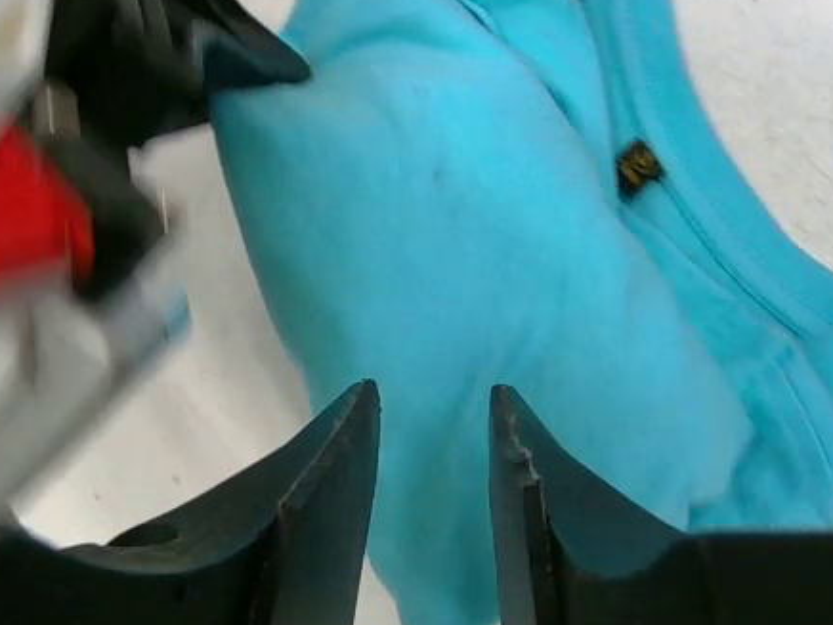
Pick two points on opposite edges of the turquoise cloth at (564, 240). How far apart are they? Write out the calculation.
Real span ≈ 15.5 cm
Opposite edges: (291, 352), (737, 171)
Apparent span = √((737 - 291)² + (352 - 171)²) = 481 px
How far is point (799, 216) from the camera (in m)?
0.242
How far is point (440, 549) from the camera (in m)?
0.204
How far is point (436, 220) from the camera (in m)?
0.208
